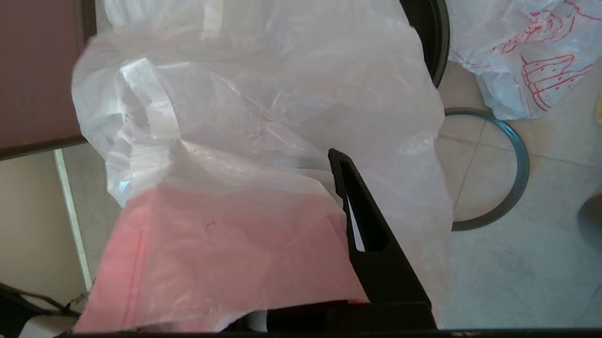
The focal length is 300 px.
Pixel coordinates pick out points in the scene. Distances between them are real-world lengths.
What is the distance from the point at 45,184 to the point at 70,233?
0.18m

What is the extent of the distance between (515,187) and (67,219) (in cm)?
119.6

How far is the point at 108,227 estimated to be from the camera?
0.93 meters

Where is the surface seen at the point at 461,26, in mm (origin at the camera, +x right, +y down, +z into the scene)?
(242, -219, 454)

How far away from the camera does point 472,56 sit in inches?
17.94

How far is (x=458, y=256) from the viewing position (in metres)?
0.66

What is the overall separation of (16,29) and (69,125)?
231 millimetres

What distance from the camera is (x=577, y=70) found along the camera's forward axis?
46.1 centimetres

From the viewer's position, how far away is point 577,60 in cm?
45.2

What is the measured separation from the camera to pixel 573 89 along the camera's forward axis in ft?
1.69

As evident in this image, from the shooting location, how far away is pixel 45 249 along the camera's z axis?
0.88 meters

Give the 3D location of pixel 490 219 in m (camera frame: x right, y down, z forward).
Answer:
(0.389, 0.101, 0.619)

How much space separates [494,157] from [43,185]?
3.717 feet

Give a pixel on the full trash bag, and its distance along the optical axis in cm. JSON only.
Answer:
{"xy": [527, 71], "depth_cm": 47.4}

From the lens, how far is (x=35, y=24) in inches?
24.95

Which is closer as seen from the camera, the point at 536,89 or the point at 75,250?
the point at 536,89

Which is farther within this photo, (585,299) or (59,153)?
(59,153)

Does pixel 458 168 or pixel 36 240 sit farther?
pixel 36 240
